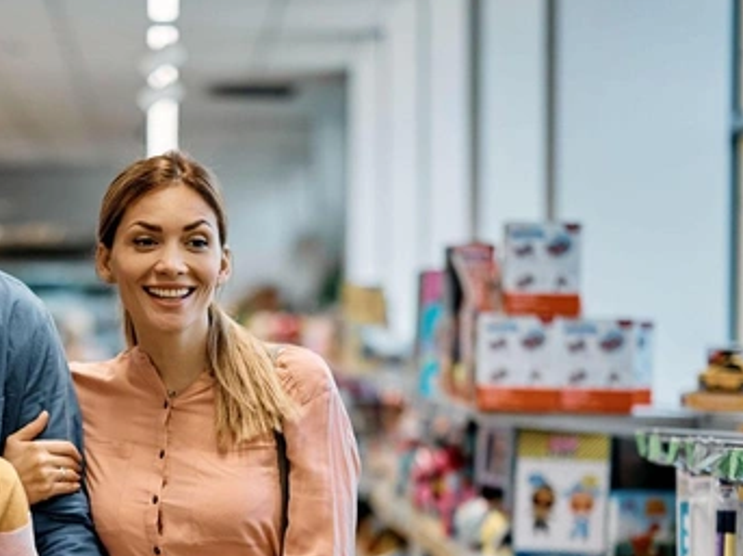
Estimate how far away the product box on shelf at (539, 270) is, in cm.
570.7
